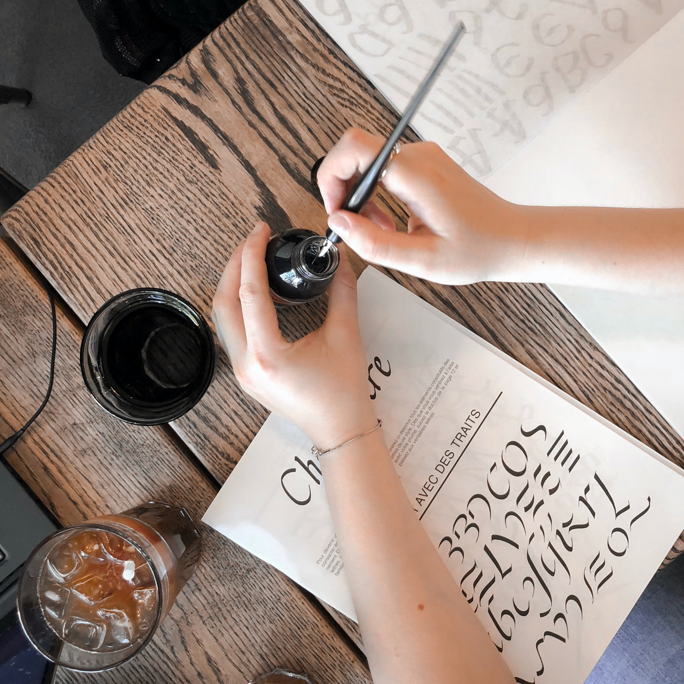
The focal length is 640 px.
Can you tell me which is farther away, the calligraphy pen at (392, 142) or the silver chain bracelet at (345, 444)?
A: the calligraphy pen B: the silver chain bracelet
B
What's the depth of the glass jar of black coffee at (148, 356) in this frame?
A: 296 millimeters B: 871 millimeters C: 608 millimeters D: 424 millimeters
D
How much larger is the depth of point (426, 118) than that of the ink bottle at (299, 266)?
A: 36 millimeters B: 72 millimeters
B
